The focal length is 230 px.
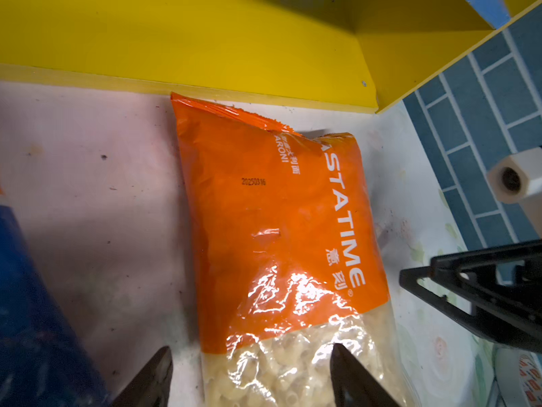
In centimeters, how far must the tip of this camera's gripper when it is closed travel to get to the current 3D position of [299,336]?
6.2

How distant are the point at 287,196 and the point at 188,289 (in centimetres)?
8.8

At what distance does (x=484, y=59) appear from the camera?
1.392 feet

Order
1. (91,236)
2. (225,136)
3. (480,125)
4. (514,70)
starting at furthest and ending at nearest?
(480,125), (514,70), (225,136), (91,236)

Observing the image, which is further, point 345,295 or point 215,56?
point 215,56

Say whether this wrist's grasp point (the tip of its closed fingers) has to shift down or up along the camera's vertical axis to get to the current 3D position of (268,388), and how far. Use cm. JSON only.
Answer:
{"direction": "down", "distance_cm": 4.3}

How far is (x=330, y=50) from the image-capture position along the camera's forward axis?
32.5 centimetres

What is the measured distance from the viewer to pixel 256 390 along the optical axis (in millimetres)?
124

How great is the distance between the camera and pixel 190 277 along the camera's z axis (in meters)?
0.146

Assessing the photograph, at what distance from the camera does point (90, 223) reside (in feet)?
0.404

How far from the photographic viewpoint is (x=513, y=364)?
14.24 inches

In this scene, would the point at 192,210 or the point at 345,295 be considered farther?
the point at 345,295

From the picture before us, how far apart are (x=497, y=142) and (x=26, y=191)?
0.610 meters

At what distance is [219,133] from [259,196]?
0.157 feet

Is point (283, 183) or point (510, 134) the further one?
point (510, 134)

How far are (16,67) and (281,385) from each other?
0.225 metres

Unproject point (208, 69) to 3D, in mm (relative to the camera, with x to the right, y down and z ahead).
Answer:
(-53, -104, 195)

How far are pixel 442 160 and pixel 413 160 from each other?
0.443 feet

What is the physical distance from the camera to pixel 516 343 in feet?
0.469

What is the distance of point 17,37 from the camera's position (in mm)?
122

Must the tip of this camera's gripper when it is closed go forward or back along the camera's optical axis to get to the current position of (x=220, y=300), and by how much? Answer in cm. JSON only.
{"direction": "forward", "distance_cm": 3.6}

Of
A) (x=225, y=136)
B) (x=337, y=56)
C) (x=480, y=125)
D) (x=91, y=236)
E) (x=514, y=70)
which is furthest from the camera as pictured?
(x=480, y=125)

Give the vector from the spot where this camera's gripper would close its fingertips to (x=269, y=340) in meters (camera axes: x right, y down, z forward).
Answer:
(0.009, 0.018, 0.041)

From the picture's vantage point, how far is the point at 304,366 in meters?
0.139

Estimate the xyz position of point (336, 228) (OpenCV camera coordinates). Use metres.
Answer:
(0.048, 0.018, 0.176)

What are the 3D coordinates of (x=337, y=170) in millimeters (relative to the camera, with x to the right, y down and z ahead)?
(53, -23, 192)

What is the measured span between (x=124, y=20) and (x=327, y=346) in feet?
0.833
